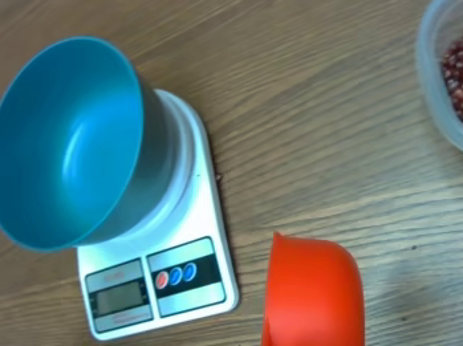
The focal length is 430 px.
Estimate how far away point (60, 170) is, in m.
0.399
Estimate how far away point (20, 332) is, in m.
0.456
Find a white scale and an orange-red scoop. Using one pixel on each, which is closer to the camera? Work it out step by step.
White scale: at (157, 275), depth ~ 37.2 cm
Orange-red scoop: at (313, 329), depth ~ 11.6 cm
Compare the depths: 11.6 < 37.2
Answer: orange-red scoop
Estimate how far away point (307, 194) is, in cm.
34.9
